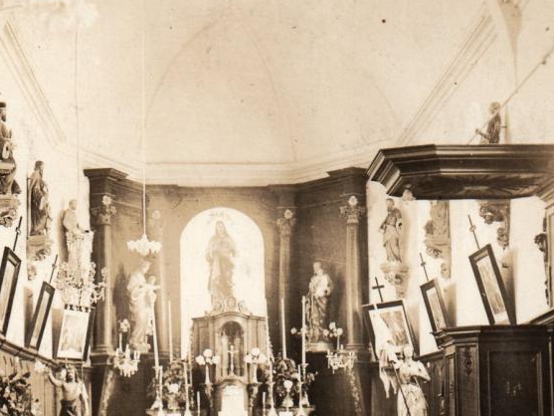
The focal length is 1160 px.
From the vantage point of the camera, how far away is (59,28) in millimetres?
8136

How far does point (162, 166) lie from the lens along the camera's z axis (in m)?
22.6

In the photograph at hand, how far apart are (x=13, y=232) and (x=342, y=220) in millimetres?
7977

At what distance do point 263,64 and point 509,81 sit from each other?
7658 millimetres

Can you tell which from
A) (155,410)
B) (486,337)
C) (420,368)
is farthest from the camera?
(155,410)

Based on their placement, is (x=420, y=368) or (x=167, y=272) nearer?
(x=420, y=368)

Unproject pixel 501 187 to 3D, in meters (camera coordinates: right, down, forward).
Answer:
(2.50, -0.22, 13.12)

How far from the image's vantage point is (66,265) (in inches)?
759

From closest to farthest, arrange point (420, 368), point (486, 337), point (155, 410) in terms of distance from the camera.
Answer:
point (486, 337)
point (420, 368)
point (155, 410)

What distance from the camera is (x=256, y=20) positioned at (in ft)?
68.8

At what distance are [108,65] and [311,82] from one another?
157 inches

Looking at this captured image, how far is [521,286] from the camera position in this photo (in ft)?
47.8

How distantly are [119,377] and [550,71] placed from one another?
35.1ft

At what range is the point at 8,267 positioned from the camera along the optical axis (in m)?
15.1

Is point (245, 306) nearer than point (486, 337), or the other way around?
point (486, 337)

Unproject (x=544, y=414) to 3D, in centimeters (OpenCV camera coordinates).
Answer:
(288, 222, 1247)

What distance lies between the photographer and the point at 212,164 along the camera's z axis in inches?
894

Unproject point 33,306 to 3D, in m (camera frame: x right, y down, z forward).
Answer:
(-3.63, 1.45, 16.99)

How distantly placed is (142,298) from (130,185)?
2.26 meters

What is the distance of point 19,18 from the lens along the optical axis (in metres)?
16.1

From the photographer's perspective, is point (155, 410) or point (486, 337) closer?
point (486, 337)

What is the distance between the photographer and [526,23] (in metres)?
14.4

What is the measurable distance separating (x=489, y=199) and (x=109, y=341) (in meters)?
9.77
